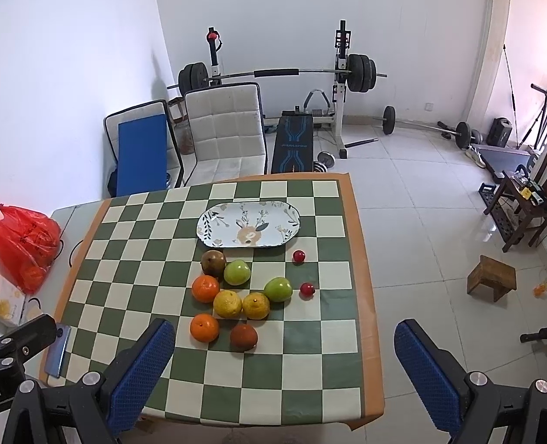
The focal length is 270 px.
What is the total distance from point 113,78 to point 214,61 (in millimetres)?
809

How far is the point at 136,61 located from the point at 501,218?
2.971 meters

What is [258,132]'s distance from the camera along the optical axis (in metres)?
1.352

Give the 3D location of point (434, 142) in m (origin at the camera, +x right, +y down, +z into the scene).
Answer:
(1.621, -0.848, 2.283)

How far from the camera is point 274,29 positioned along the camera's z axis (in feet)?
5.989

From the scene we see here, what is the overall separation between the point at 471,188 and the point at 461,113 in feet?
3.540

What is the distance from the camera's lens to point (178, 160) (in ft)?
4.714

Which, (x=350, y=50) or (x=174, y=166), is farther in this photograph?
(x=350, y=50)

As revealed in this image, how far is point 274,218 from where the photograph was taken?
28.25 inches

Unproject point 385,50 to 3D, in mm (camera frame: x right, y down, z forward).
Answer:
(974, -1566, 1897)

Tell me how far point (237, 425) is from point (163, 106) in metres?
1.387

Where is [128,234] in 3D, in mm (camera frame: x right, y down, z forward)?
(-449, 30, 740)

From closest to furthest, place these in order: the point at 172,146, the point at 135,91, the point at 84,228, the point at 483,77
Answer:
1. the point at 84,228
2. the point at 172,146
3. the point at 135,91
4. the point at 483,77

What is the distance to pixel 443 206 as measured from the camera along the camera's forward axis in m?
1.688

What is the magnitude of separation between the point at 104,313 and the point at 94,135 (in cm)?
107.5

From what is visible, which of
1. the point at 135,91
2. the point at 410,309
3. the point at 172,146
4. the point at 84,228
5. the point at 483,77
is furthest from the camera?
the point at 483,77

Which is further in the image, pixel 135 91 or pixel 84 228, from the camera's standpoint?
pixel 135 91

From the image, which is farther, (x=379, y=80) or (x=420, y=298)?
(x=379, y=80)

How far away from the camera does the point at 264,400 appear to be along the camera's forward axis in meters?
0.426

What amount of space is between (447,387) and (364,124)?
109.41 inches

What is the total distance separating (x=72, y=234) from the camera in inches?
30.35

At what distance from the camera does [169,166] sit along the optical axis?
144.1 cm

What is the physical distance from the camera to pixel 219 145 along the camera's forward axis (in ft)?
4.638
